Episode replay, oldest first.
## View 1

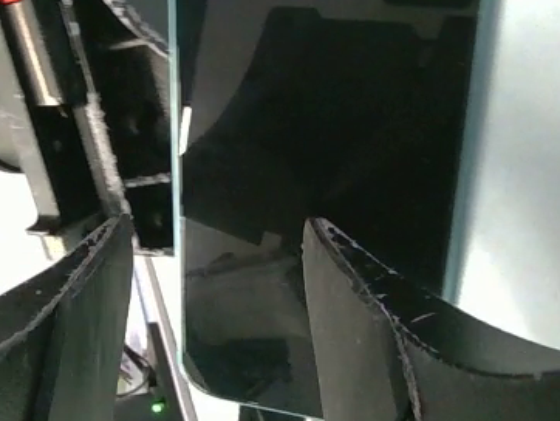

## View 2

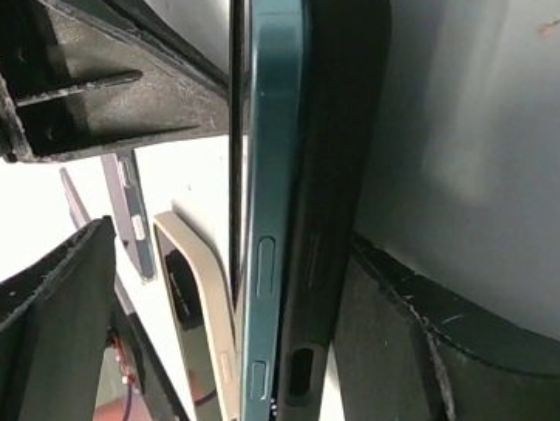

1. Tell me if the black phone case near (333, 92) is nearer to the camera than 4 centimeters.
No
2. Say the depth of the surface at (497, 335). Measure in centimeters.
8.1
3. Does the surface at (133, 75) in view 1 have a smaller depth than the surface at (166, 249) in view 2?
Yes
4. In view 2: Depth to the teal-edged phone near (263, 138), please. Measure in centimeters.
9.5
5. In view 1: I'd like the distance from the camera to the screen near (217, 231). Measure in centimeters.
15.4
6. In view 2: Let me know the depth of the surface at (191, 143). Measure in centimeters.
25.8
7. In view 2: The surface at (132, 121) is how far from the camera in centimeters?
19.9
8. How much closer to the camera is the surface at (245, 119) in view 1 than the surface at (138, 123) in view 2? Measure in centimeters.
5.5
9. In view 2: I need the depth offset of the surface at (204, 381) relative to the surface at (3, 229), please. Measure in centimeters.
-55.4
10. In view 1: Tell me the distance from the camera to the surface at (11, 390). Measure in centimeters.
6.3
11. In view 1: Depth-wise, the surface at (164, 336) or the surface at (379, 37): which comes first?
surface at (379, 37)
